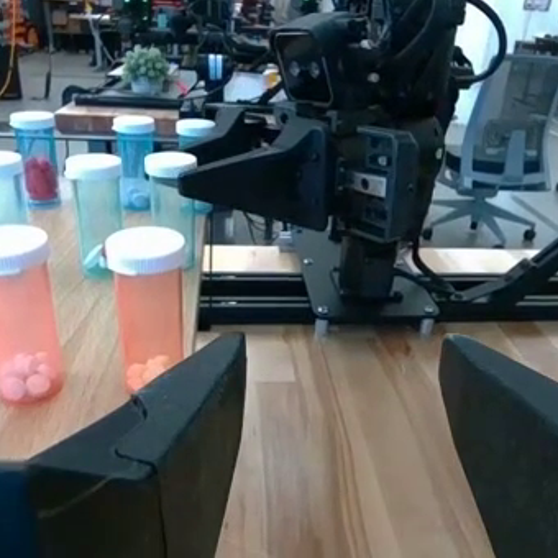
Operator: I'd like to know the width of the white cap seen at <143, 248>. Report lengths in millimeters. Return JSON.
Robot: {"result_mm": 25}
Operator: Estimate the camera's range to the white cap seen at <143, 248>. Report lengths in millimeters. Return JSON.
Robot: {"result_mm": 175}
